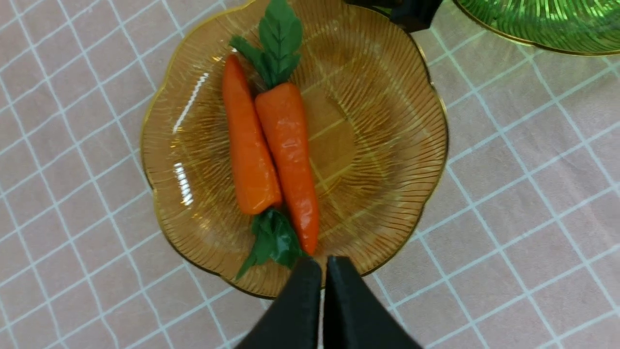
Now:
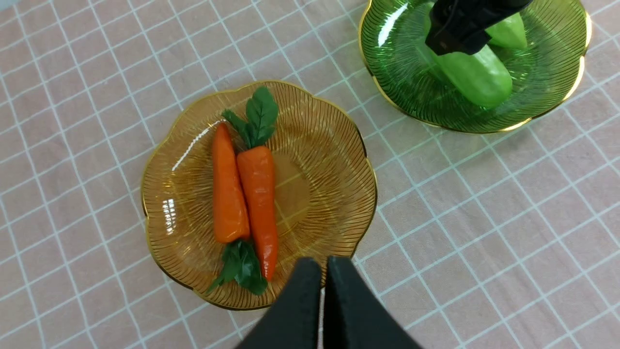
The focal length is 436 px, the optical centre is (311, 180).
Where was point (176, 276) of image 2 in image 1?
[196, 261]
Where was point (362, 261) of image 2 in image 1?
[424, 233]
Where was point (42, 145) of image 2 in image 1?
[27, 97]
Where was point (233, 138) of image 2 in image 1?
[251, 75]
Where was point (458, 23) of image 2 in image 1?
moved
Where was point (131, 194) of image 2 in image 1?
[133, 155]
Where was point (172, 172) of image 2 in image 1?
[178, 128]
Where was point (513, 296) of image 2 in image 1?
out of view
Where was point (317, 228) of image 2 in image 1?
[364, 192]
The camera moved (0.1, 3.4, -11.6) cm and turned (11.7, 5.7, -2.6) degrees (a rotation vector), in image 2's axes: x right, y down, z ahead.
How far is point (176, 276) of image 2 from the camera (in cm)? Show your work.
Same point in image 1: (196, 261)
Lens distortion: small
Without the rotation = (196, 261) rotated by (-11.7, -5.7, 2.6) degrees = (133, 356)
Disparity in y = 356 - 276 = 80 px
Pixels from centre = 356 - 180 = 176 px
Depth = (focal length * move down - pixels from centre * move ahead) / disparity = (436 * 3.4 - 176 * (-11.6)) / 80 = (1482.4 - (-2041.6)) / 80 = 3524 / 80 = 44.0 cm
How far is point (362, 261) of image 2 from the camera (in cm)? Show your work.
Same point in image 1: (424, 233)
Lens distortion: small
Without the rotation = (424, 233) rotated by (-11.7, -5.7, 2.6) degrees = (378, 329)
Disparity in y = 329 - 261 = 68 px
Pixels from centre = 329 - 180 = 149 px
Depth = (focal length * move down - pixels from centre * move ahead) / disparity = (436 * 3.4 - 149 * (-11.6)) / 68 = (1482.4 - (-1728.4)) / 68 = 3210.8 / 68 = 47.2 cm
